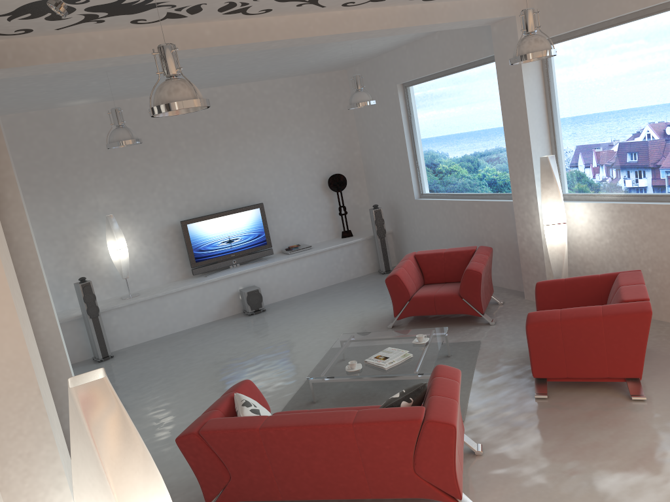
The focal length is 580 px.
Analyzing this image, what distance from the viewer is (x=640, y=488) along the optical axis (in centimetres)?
349

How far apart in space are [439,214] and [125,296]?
486 cm

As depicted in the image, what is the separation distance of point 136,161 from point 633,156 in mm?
6695

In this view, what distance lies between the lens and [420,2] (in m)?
5.68

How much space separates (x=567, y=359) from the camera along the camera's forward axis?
470cm

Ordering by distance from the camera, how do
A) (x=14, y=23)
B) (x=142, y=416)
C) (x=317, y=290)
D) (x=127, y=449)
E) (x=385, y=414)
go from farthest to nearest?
(x=317, y=290), (x=142, y=416), (x=14, y=23), (x=385, y=414), (x=127, y=449)

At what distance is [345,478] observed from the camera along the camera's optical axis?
141 inches

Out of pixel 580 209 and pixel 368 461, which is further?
pixel 580 209

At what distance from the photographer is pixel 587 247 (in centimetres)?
644

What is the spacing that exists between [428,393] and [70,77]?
5003mm

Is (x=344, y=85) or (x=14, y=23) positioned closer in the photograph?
(x=14, y=23)

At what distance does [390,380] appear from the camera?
5.12 m

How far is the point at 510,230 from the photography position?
747 centimetres

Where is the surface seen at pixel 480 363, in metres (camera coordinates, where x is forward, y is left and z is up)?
(5.65, -1.42, -1.09)

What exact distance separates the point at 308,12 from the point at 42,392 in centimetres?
419

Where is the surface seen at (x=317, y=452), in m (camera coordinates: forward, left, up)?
(3.53, 0.11, -1.23)

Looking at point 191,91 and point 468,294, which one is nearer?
point 191,91

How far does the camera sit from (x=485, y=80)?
7380 mm

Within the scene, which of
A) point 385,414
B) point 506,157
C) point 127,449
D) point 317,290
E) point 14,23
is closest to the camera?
point 127,449

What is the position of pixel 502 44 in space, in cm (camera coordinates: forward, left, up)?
(654, -189, 233)

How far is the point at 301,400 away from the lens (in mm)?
5529

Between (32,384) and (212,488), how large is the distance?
7.15ft

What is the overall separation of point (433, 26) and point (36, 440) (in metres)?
5.37
